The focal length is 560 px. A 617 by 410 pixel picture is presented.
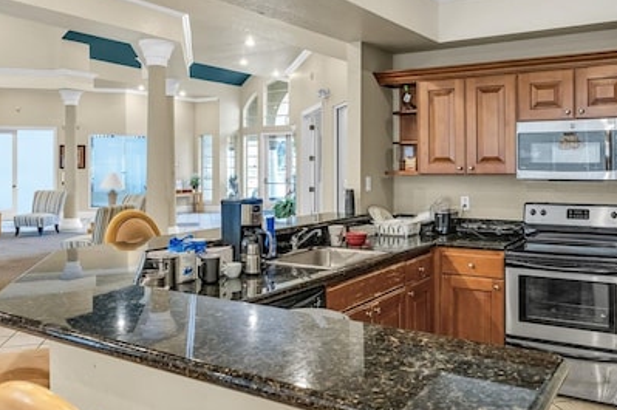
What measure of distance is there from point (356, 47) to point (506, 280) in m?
2.04

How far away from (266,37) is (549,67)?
13.5 ft

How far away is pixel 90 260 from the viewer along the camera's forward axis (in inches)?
97.3

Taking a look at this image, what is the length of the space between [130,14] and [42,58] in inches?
223

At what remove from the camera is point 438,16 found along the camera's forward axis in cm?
409

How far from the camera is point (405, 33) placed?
386 cm

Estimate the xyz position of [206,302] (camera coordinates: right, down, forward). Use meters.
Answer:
(-0.24, 0.23, 1.39)

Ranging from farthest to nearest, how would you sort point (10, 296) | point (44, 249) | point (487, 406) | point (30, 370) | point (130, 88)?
point (130, 88) > point (44, 249) > point (30, 370) > point (10, 296) > point (487, 406)

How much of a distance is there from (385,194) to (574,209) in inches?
57.1

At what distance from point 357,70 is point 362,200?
3.27ft

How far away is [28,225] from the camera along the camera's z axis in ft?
38.2

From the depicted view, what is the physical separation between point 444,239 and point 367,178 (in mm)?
765

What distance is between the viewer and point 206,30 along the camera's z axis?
7.09 metres

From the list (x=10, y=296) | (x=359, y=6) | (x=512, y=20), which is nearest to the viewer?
(x=10, y=296)

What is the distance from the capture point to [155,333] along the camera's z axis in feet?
3.80

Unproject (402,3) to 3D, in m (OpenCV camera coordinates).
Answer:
(0.63, -1.34, 3.64)

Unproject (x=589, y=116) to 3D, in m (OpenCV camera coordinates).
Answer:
(1.85, -0.58, 3.53)

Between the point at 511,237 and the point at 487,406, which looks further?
the point at 511,237

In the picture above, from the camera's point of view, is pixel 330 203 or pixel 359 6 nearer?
pixel 359 6

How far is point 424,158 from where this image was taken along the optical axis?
4.21 meters

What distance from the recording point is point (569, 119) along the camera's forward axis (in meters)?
3.60

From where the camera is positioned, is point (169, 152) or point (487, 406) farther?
point (169, 152)

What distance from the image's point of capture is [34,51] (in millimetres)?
10735
